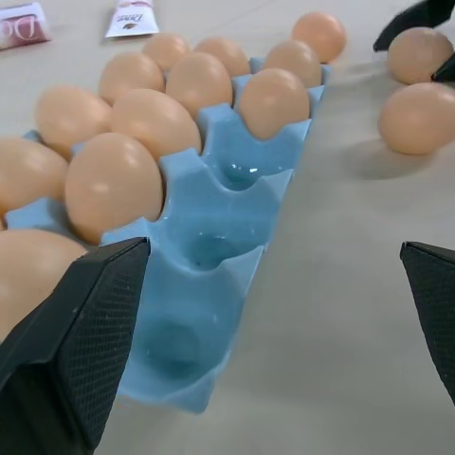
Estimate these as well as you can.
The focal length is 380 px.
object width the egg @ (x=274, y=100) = 3.9 cm
